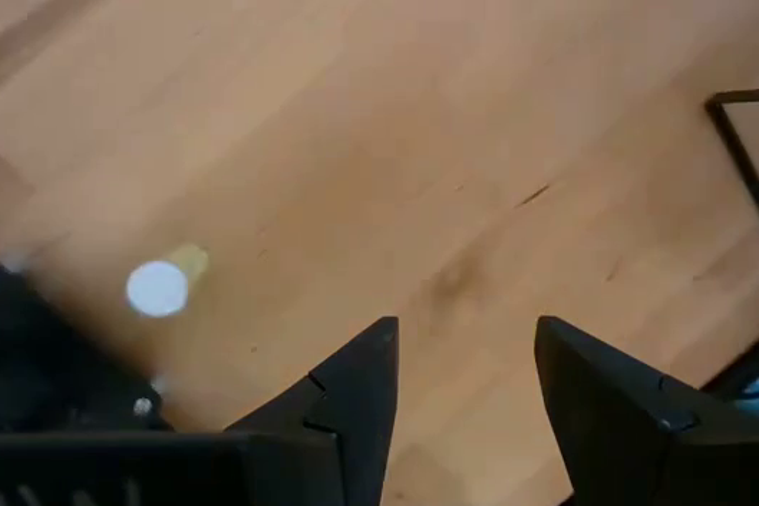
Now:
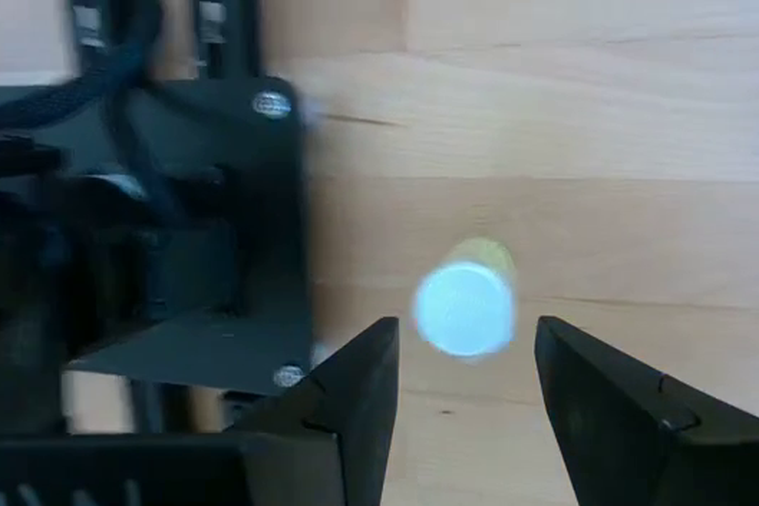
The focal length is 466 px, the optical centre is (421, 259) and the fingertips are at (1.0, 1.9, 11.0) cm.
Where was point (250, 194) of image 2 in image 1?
[23, 339]
